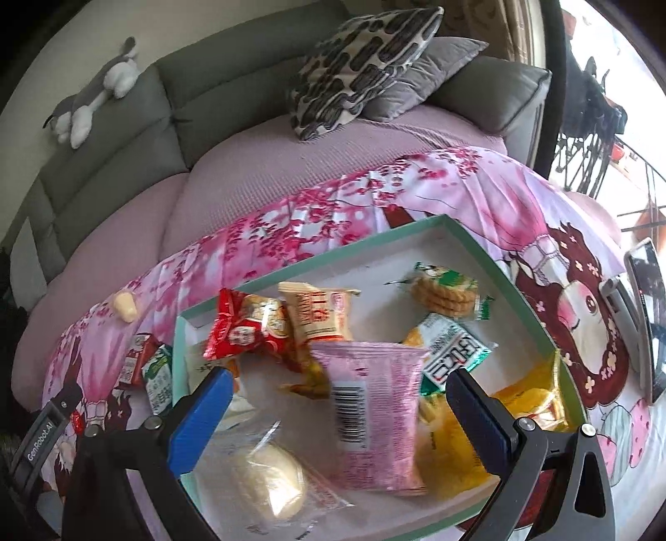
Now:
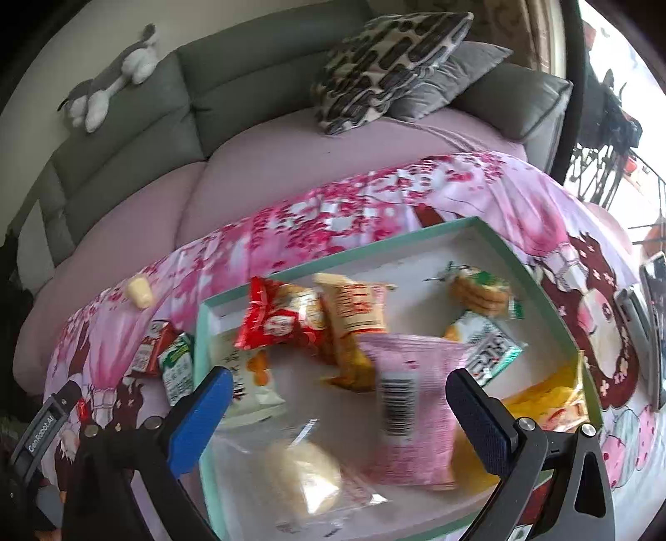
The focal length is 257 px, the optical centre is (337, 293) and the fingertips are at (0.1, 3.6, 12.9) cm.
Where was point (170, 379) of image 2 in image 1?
[152, 389]
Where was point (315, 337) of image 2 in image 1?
[277, 346]
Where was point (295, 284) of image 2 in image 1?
[258, 294]
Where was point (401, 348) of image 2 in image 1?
[353, 355]
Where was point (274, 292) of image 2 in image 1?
[240, 303]
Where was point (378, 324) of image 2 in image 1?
[334, 331]
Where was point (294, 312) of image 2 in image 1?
[256, 322]
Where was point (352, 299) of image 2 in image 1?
[311, 307]
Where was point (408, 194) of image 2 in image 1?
[378, 196]
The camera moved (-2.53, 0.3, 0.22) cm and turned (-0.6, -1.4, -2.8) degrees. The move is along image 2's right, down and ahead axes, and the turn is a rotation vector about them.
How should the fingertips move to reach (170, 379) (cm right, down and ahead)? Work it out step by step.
In image 1: (152, 389)
Lens distortion: too large to triangulate
Estimated depth ≈ 19.4 cm
Right of the camera ≈ -15.8 cm
Down from the camera ≈ 8.0 cm
Offset = (right, down, depth) - fingertips = (-15.8, 8.0, 19.4) - (0.1, 3.6, 12.9) = (-15.9, 4.4, 6.5) cm
Between the fingers? no
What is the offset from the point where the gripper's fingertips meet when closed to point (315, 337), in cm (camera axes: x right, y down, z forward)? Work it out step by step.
In image 1: (277, 346)
Lens distortion: small
Corrected for the turn = (277, 346) rotated by (0.6, 1.4, 2.8) degrees = (281, 340)
Parallax in x = 281 - 315 = -34 px
Pixels from centre = 281 - 337 = -56 px
Depth = (focal length · move right - pixels from centre · move ahead) / parallax = (257 · (-2.53) - (-56) · 0.22) / (-34) = (-650.21 - (-12.32)) / (-34) = -637.89 / (-34) = 18.8 cm
Right of the camera = (x - centre x) · depth / focal length = (315 - 337) · 18.8 / 257 = -1.6 cm
Down from the camera = (y - centre y) · depth / focal length = (337 - 293) · 18.8 / 257 = 3.2 cm
Offset = (right, down, depth) - fingertips = (-1.6, 3.2, 18.8) - (0.1, 3.6, 12.9) = (-1.7, -0.4, 5.9) cm
Between the fingers? no
